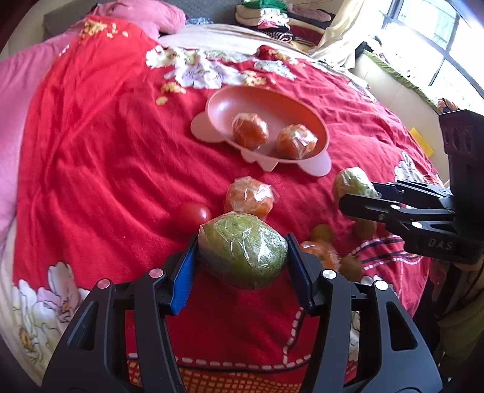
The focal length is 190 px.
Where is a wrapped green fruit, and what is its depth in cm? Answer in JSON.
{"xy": [242, 254], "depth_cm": 8.9}
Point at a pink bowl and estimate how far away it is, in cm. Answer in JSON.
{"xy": [218, 105], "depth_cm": 21.0}
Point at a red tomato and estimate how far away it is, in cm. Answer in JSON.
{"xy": [193, 216], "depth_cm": 12.9}
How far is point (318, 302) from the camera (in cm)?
6.3
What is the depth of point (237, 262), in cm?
8.8
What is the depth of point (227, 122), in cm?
20.7
